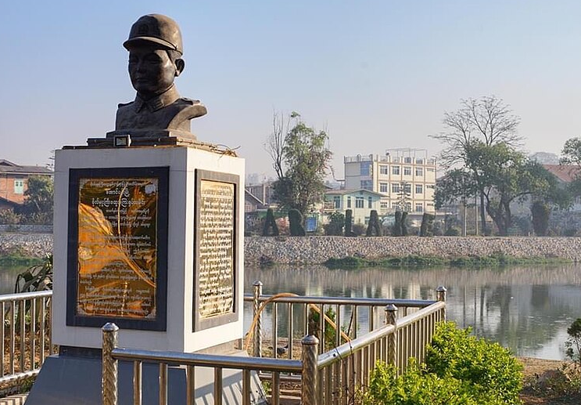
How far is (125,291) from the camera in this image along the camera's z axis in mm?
4955

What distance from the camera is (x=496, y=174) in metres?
46.9

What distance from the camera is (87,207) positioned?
506 cm

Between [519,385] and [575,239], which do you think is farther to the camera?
[575,239]

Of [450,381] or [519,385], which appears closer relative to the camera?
[450,381]

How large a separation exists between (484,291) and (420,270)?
10.5 m

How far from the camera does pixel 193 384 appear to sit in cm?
372

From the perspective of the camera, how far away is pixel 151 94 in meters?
5.39

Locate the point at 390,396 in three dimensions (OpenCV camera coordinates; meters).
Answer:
(0.48, 0.93, 3.92)

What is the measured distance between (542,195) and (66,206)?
45.5 meters

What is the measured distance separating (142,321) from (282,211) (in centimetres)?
3990

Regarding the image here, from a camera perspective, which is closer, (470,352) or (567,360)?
(470,352)

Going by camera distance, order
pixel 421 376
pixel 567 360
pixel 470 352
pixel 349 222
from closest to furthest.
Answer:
pixel 421 376 < pixel 470 352 < pixel 567 360 < pixel 349 222

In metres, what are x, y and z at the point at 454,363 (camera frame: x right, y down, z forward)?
(1.04, 1.01, 5.18)

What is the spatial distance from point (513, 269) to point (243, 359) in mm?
38229

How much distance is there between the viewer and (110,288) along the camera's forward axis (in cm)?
500

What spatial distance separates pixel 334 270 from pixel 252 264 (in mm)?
4176

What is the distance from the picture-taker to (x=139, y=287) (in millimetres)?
4920

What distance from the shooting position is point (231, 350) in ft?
18.1

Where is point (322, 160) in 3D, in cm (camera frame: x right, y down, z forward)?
(177, -233, 4512)

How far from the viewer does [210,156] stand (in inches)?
201

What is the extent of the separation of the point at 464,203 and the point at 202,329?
44754 millimetres

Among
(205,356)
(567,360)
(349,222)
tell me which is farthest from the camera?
(349,222)
